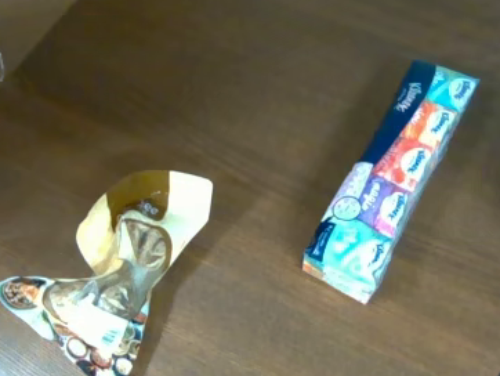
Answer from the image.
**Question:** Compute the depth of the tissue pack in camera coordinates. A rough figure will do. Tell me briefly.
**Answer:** Maybe 43 cm.

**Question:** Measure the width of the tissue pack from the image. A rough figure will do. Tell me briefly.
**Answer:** 7 cm

